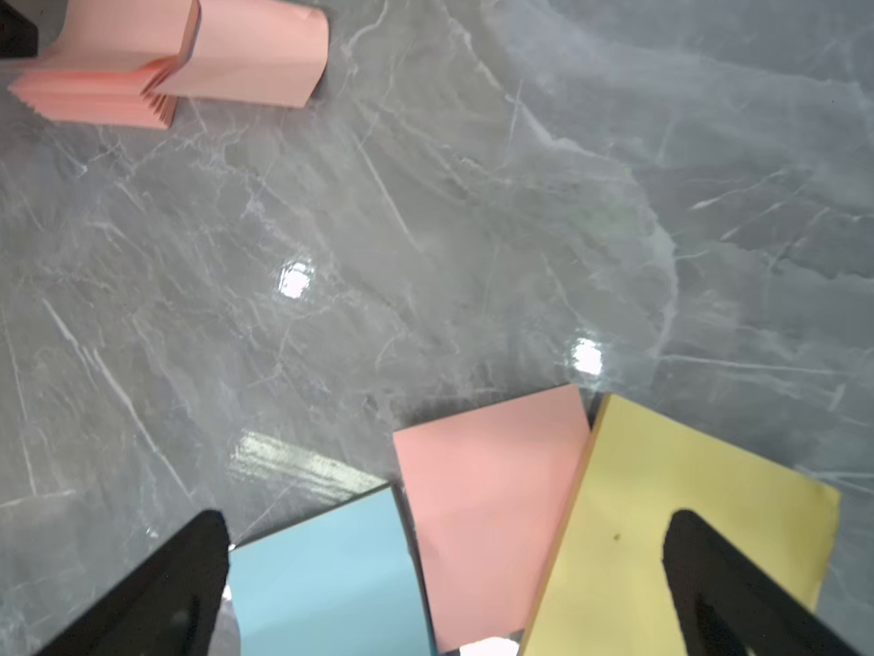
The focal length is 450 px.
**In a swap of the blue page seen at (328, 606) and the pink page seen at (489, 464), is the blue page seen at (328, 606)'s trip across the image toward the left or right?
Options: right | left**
right

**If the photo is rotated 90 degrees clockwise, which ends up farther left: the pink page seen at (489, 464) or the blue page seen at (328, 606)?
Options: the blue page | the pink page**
the blue page

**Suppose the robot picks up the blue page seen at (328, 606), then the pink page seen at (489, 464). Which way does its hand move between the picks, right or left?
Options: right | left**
right

